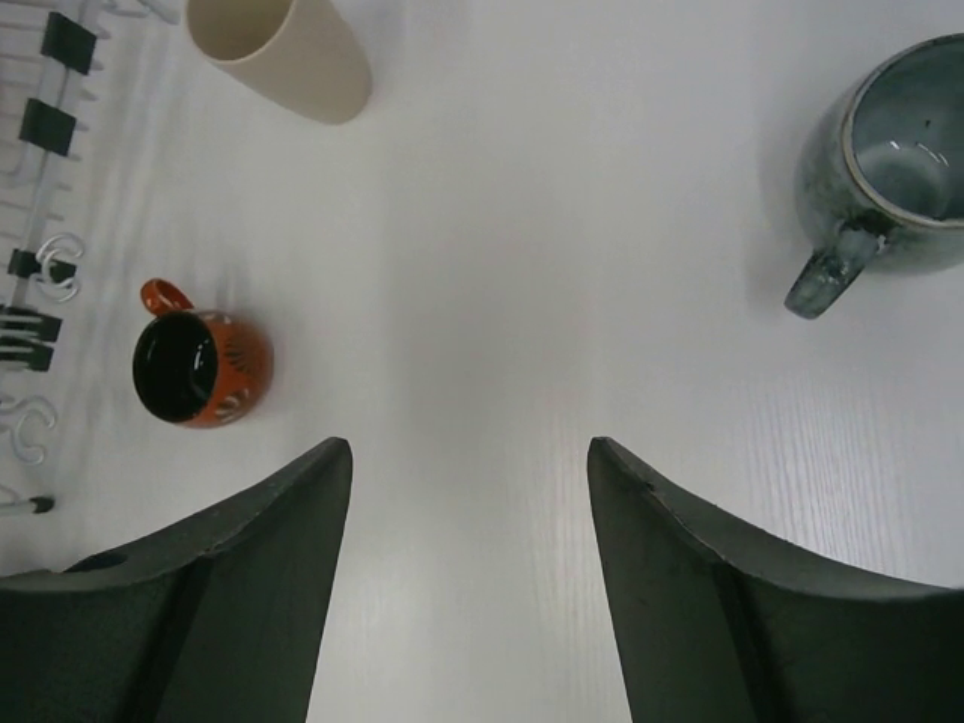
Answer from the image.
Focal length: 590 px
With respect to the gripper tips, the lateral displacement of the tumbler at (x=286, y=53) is 10.6 centimeters to the left.
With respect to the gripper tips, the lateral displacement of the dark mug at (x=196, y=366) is 20.1 centimeters to the left.
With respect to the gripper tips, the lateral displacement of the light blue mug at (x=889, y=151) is 21.7 centimeters to the right.
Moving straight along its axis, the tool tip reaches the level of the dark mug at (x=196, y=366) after 19.1 centimeters.
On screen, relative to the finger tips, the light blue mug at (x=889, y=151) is higher.
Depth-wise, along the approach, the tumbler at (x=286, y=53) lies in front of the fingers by 26.8 centimeters.
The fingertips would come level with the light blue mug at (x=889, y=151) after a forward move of 20.0 centimeters.
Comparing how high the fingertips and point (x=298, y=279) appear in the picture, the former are lower.
